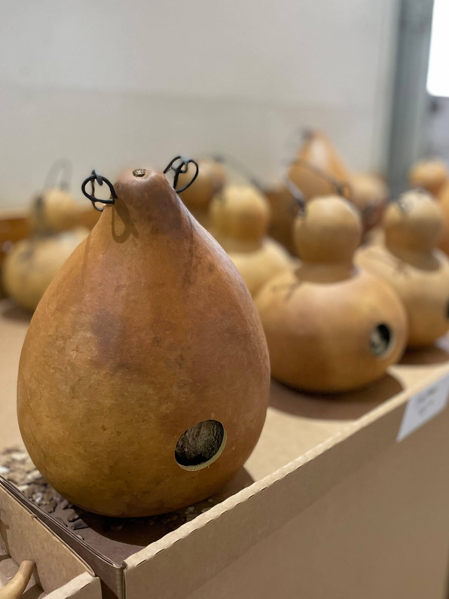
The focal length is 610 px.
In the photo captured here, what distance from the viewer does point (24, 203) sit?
1.18 meters

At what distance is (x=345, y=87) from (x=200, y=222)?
0.89m

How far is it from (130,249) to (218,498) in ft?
0.85

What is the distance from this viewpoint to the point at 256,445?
0.67 meters

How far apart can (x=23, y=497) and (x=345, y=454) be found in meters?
0.33

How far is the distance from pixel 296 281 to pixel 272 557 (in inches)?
14.0

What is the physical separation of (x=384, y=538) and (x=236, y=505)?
1.39ft

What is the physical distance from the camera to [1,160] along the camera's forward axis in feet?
3.69

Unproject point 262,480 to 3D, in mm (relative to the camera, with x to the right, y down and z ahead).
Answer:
(34, 163, 543)

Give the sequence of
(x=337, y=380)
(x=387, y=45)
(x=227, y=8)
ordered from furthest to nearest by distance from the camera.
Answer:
1. (x=387, y=45)
2. (x=227, y=8)
3. (x=337, y=380)

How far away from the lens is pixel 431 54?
1.91m

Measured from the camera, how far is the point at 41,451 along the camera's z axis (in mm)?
523

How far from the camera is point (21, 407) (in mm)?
534

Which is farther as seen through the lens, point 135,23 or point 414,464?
point 135,23

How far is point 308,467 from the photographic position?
590 mm

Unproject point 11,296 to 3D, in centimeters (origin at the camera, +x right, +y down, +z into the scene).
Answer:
(-39, -1, 113)

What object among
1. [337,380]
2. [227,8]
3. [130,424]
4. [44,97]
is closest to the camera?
[130,424]

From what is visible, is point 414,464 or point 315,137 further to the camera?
point 315,137

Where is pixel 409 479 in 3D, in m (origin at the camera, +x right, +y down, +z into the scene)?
(0.27, 0.26, 0.87)

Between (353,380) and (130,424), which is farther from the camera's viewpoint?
(353,380)

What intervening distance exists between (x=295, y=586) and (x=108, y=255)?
0.43m

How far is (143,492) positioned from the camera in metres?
0.51

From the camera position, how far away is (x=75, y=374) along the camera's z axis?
19.2 inches
